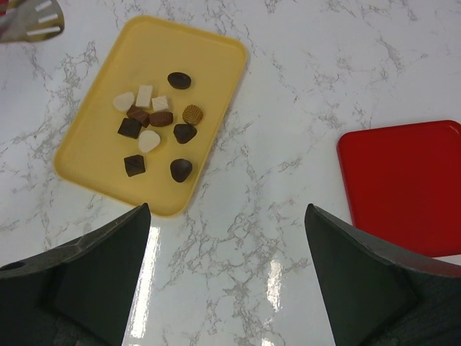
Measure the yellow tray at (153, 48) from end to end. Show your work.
True size ≈ 30.9 cm
Opposite edges: (114, 198), (185, 26)
Apparent size = √((185 − 114)² + (198 − 26)²) = 186 px
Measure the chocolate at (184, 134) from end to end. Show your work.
True size ≈ 3.3 cm
Opposite edges: (173, 134), (196, 134)
Apparent size = 196 − 173 = 23 px
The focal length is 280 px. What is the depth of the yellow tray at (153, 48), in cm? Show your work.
Depth = focal length × true size / apparent size = 280 × 30.9 / 186 = 46.5 cm
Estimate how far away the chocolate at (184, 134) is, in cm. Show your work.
Depth = focal length × true size / apparent size = 280 × 3.3 / 23 = 40.2 cm
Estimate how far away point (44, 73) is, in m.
0.475
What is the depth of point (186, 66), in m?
0.461
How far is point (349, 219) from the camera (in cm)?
38.9
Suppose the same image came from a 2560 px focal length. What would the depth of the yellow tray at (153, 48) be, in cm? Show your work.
Depth = focal length × true size / apparent size = 2560 × 30.9 / 186 = 425.3 cm
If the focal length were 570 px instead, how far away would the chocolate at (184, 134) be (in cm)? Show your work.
Depth = focal length × true size / apparent size = 570 × 3.3 / 23 = 81.8 cm
